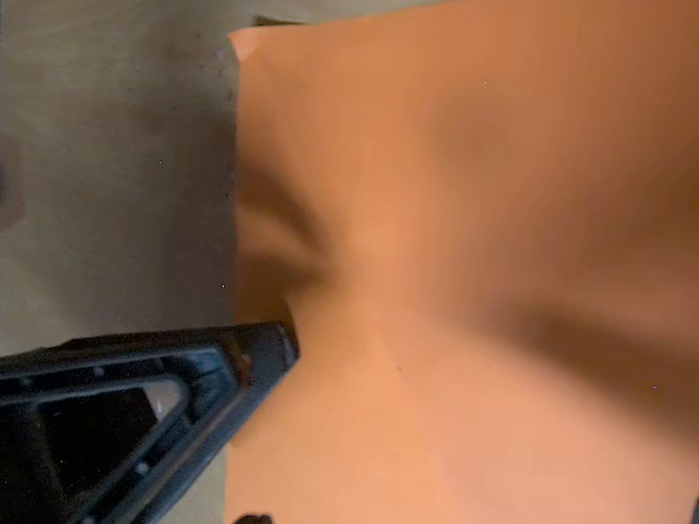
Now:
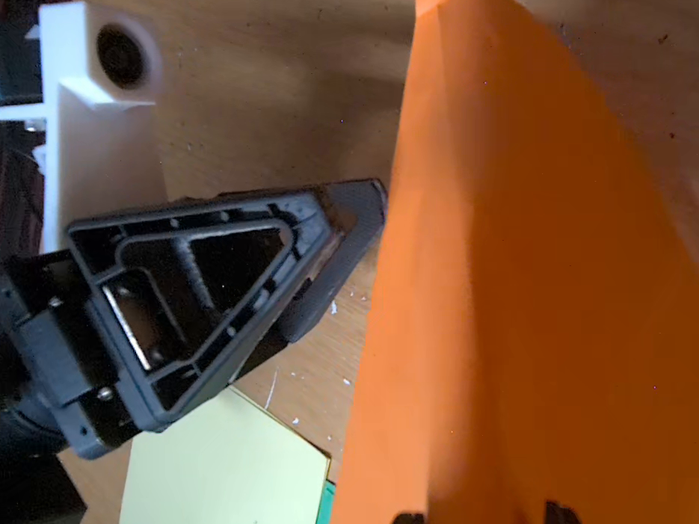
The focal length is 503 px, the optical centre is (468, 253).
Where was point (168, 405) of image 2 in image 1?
moved
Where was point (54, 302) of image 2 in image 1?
moved
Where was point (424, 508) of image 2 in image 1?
moved
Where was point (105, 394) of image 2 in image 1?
moved
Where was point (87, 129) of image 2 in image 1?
moved
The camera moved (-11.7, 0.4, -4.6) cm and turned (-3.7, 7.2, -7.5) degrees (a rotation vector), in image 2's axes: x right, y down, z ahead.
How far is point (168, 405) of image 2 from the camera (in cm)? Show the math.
Match in image 1: it moved, so can't triangulate
Depth ≈ 16.2 cm
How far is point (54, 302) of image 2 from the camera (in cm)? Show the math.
Match in image 1: it moved, so can't triangulate
Depth ≈ 15.6 cm
